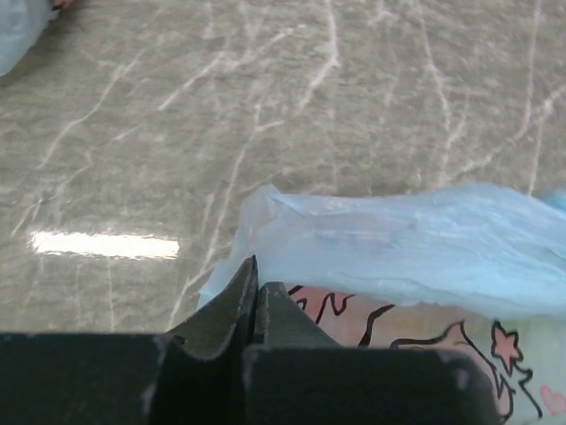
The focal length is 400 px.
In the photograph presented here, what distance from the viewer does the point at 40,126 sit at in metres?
0.307

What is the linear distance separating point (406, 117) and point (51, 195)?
1.079ft

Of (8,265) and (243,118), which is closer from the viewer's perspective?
(8,265)

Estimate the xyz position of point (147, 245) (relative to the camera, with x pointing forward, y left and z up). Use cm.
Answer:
(30.9, 10.7, -2.6)

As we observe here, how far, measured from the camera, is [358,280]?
16.7 centimetres

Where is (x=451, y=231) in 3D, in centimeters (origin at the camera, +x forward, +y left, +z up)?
(17.9, -7.6, -0.8)

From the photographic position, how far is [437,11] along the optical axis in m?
0.442

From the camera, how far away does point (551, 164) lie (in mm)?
439

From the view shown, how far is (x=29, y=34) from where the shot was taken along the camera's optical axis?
0.907ft

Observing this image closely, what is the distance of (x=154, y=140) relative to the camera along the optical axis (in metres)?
0.328

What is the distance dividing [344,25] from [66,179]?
0.983 ft

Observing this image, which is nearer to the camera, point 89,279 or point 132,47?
point 89,279

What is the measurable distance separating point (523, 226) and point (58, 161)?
314 mm

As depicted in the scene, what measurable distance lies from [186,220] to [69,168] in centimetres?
9.9

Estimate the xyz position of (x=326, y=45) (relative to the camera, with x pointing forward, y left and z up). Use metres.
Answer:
(0.393, -0.043, 0.165)

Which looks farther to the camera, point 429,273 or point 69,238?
point 69,238

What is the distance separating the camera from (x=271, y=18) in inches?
15.08

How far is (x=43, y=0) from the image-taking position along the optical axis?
280mm

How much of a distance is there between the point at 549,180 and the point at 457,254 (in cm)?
34.0

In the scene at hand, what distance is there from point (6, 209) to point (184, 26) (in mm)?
214

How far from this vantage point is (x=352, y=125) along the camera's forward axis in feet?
1.251

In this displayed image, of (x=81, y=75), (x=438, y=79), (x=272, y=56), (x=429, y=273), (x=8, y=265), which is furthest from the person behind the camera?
(x=438, y=79)

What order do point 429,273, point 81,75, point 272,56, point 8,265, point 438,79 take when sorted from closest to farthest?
point 429,273, point 8,265, point 81,75, point 272,56, point 438,79
